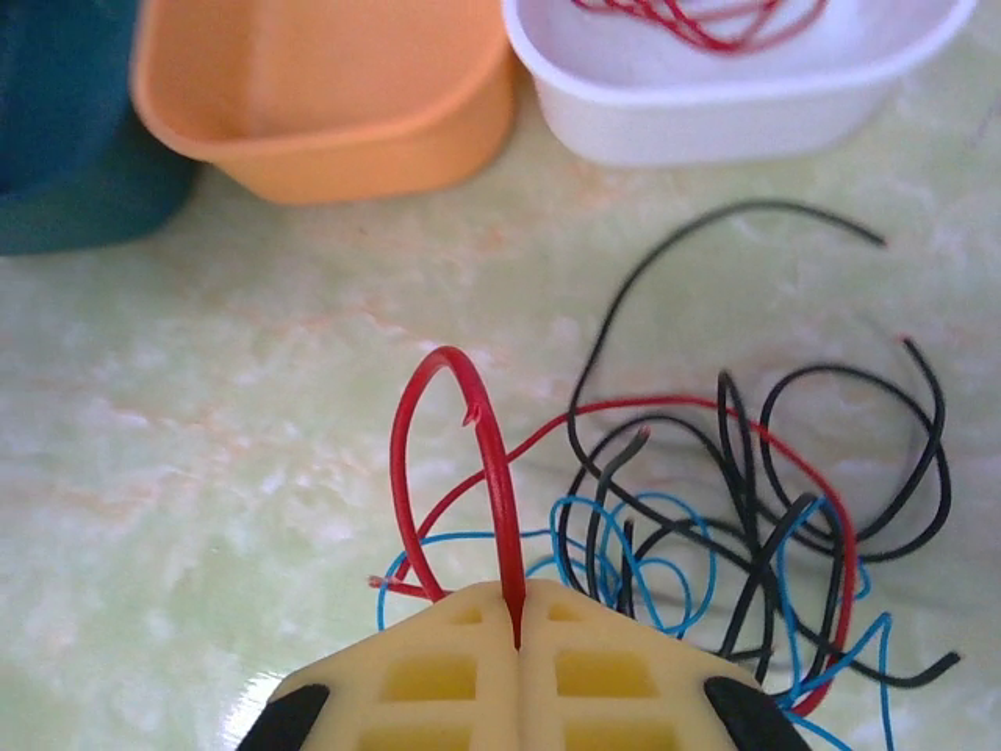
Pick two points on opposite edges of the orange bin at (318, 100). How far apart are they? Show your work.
Actual span ≈ 15.8 cm
Edge pixels: (135, 101), (513, 101)
Apparent span = 513 − 135 = 378 px
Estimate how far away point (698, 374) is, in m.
0.25
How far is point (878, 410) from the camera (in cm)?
23.3
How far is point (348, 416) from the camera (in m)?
0.27
